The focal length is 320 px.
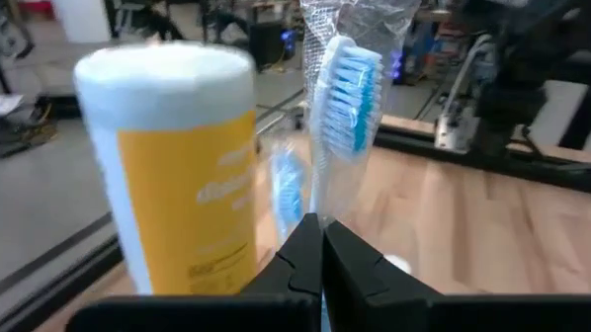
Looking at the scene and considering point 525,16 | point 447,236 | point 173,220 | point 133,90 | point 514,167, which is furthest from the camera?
point 514,167

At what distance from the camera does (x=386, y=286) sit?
61 mm

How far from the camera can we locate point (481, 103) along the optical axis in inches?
19.33

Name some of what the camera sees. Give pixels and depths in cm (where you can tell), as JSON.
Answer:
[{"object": "handle", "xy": [316, 206]}, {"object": "plastic-wrapped toothbrush", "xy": [344, 86], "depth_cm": 10.4}]

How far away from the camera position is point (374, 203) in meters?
0.474

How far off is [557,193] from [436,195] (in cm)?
20.6

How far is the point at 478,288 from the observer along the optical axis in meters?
0.341

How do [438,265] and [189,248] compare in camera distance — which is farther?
[438,265]

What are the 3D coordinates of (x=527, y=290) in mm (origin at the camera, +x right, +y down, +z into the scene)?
(251, 136, 345)

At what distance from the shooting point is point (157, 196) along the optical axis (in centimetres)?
19.4

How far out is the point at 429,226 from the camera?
43.1 cm

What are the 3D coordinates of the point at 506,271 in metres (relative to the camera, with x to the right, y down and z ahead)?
(0.246, 0.123, 0.371)

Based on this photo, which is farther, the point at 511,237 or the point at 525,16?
the point at 511,237

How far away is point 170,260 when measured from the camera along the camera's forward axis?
21.6cm

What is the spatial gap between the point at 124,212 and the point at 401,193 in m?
0.403

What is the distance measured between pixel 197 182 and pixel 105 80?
7.3 centimetres

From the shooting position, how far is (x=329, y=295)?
8.8 centimetres

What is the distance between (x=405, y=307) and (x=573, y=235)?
53.4 centimetres
